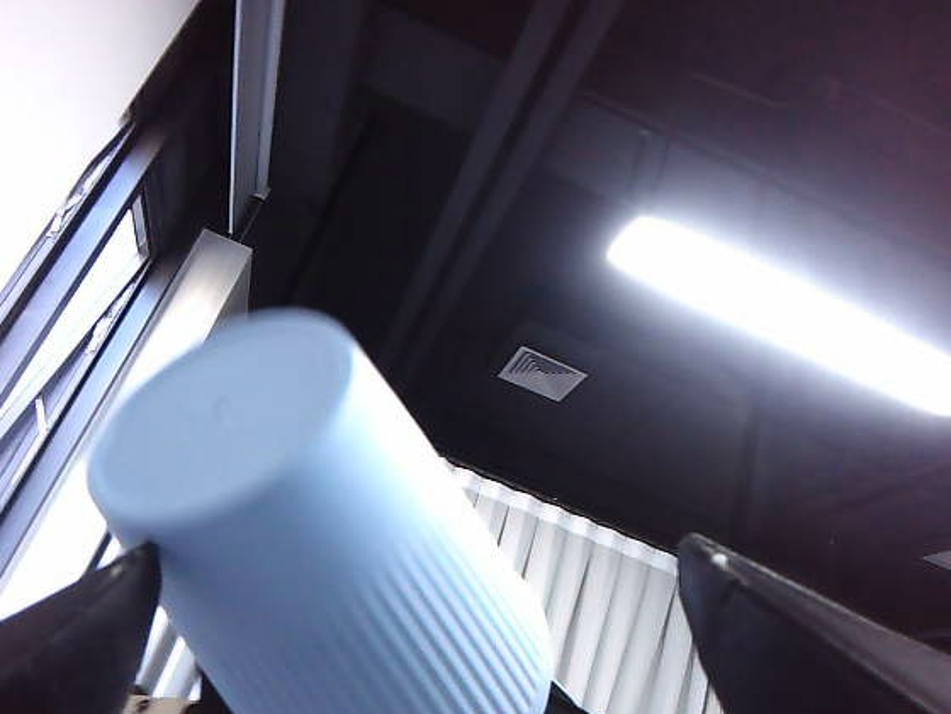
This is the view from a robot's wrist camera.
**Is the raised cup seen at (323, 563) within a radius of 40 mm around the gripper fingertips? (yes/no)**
Yes

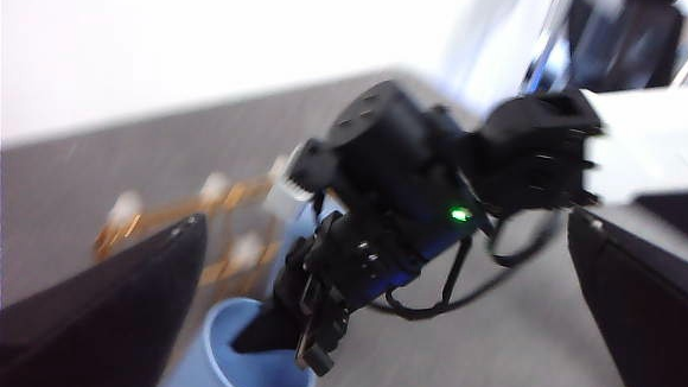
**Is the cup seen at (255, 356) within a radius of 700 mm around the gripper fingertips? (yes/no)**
Yes

